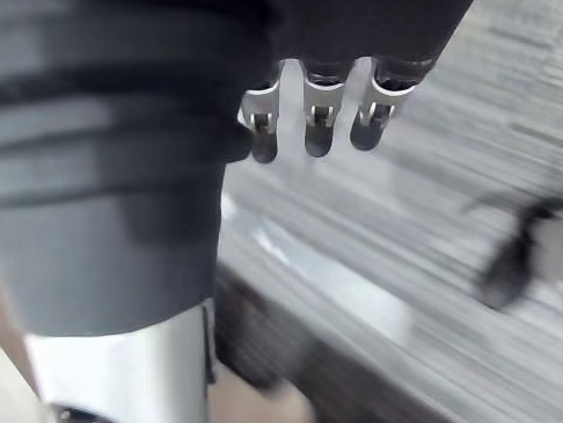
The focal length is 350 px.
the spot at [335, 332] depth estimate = 25.5 in
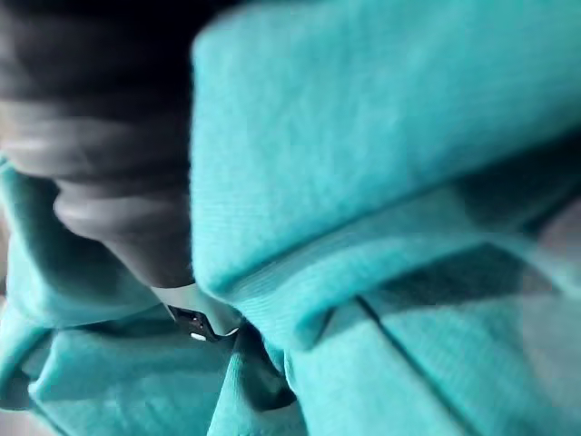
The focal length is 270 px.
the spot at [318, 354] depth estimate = 2.5 in
